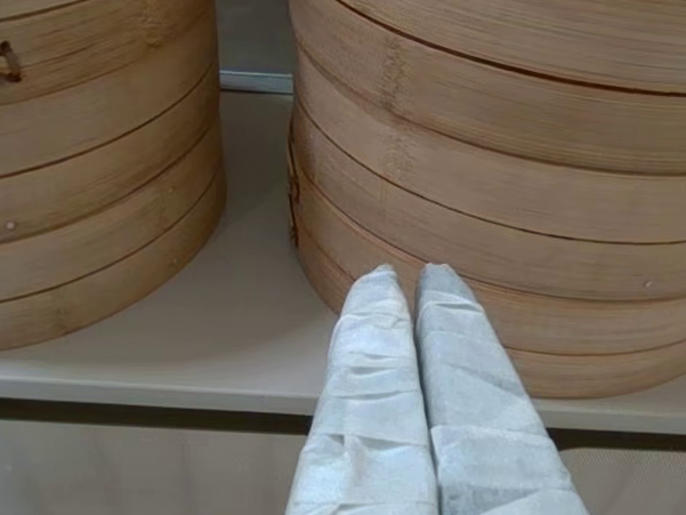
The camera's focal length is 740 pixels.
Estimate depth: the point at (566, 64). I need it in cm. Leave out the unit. 23.4
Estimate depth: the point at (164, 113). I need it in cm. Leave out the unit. 33.8
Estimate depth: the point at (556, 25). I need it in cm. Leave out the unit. 22.8
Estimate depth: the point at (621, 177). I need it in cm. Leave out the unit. 25.3
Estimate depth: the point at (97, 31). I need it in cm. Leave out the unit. 28.7
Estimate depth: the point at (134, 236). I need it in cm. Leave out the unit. 35.4
